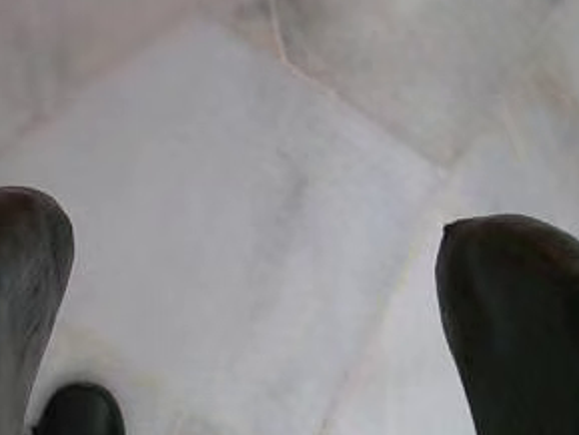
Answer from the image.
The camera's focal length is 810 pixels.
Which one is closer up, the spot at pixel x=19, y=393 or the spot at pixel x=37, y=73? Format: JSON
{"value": "spot at pixel x=19, y=393"}
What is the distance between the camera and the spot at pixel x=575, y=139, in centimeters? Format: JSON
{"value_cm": 74.0}
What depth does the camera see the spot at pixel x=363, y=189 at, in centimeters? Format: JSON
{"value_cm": 70.1}
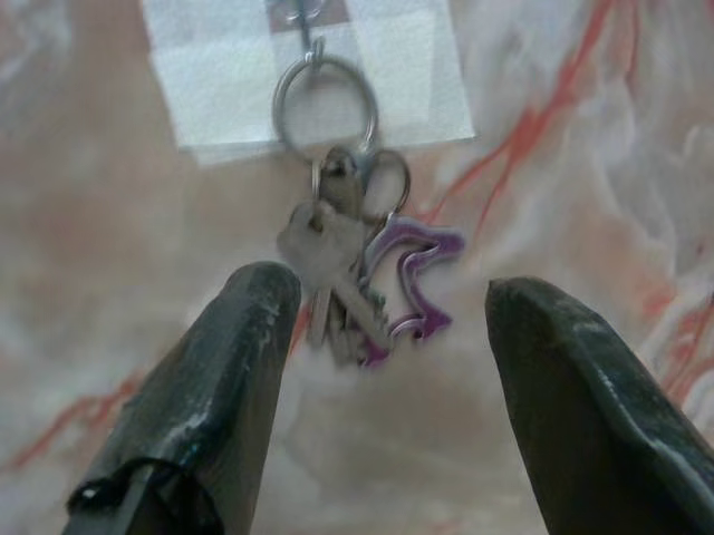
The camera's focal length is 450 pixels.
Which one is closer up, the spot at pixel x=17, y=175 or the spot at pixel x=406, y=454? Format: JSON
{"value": "spot at pixel x=17, y=175"}
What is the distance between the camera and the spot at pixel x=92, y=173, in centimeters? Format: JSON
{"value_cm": 12.6}
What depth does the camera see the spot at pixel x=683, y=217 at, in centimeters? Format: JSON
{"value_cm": 19.6}
